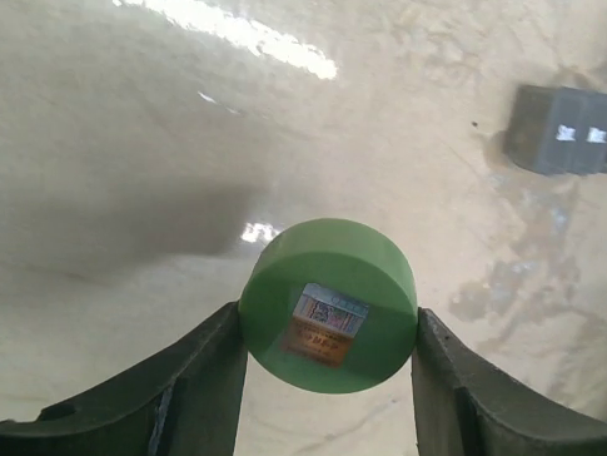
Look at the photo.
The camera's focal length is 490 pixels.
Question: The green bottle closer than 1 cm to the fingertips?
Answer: No.

